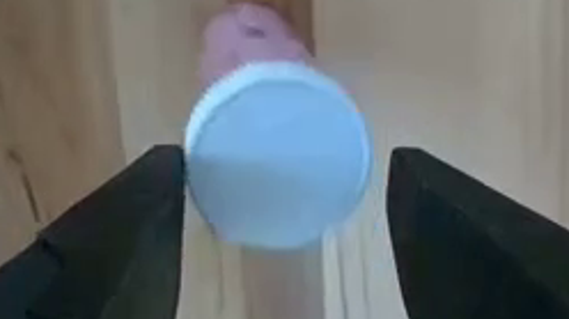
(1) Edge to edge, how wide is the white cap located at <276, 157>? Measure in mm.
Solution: 26 millimetres
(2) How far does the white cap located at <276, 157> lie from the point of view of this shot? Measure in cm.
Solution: 10.3 centimetres
